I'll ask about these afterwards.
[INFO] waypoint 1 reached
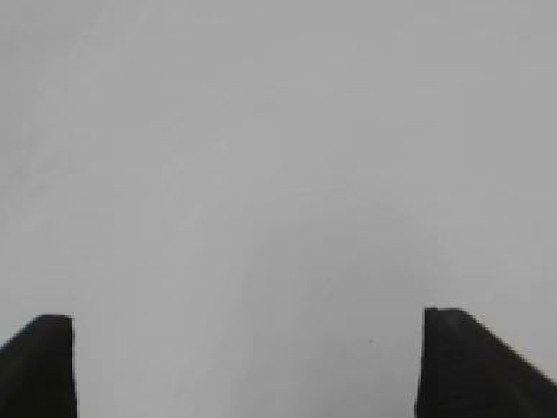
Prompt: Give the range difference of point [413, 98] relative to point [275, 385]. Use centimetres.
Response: 11.9

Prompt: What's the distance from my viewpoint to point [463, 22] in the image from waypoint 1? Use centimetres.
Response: 53.0

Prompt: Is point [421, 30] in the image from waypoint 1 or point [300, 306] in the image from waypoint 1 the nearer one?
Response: point [300, 306] in the image from waypoint 1

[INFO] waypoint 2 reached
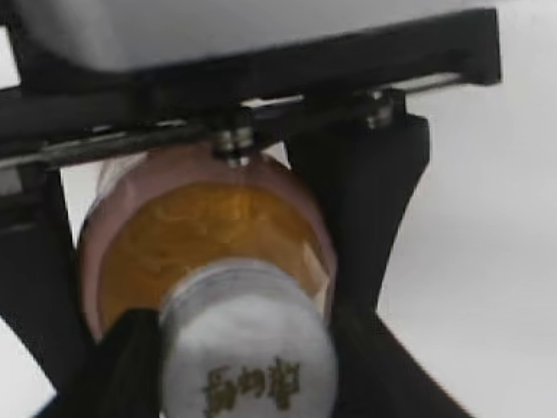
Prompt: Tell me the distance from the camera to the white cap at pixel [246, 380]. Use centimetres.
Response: 10.7

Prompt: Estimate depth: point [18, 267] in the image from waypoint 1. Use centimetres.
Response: 40.3

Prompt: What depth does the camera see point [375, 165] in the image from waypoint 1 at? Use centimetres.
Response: 45.1

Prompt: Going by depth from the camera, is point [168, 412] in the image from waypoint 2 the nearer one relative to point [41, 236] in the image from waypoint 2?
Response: yes

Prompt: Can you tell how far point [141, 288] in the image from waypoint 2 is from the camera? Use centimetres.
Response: 14.3

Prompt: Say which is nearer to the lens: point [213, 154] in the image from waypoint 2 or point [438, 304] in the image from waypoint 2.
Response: point [213, 154] in the image from waypoint 2

